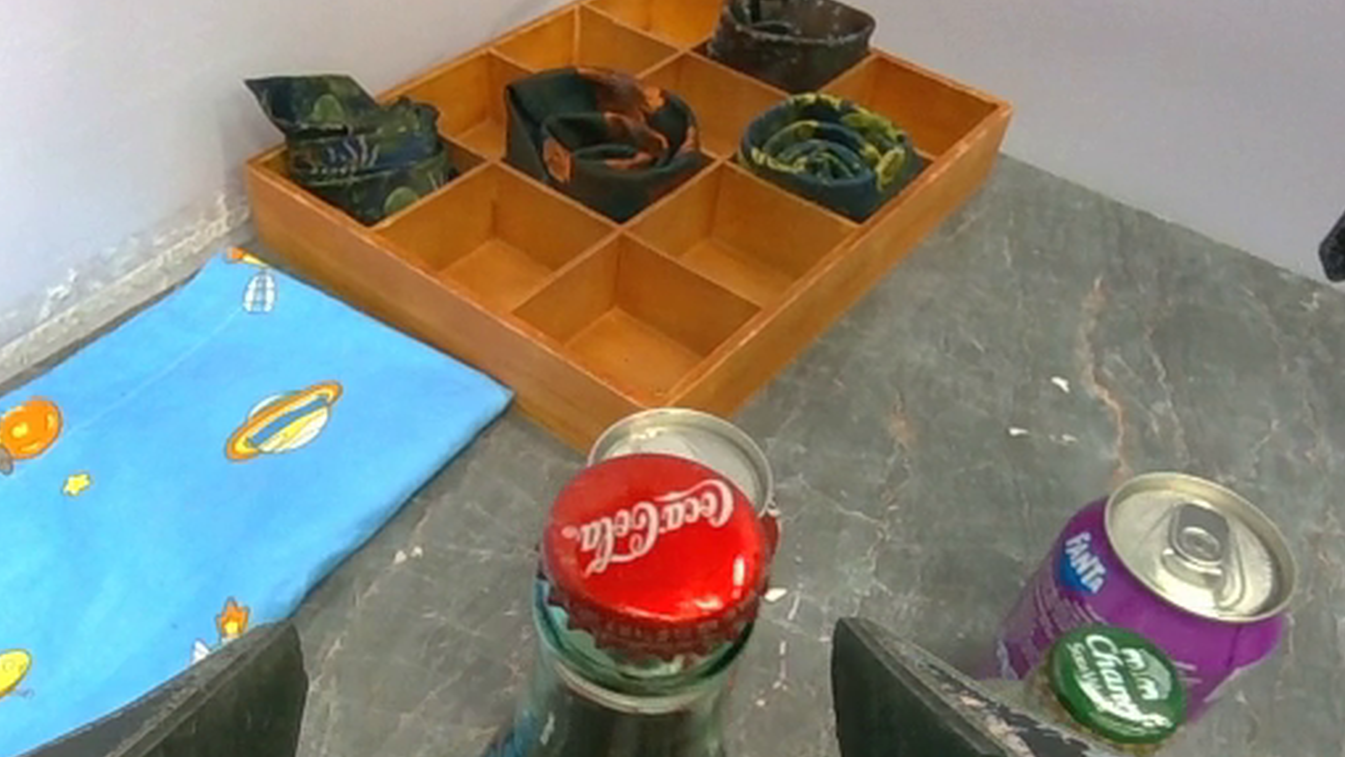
* **breadth of the red cap seen at [655, 552]:** 2.6 cm
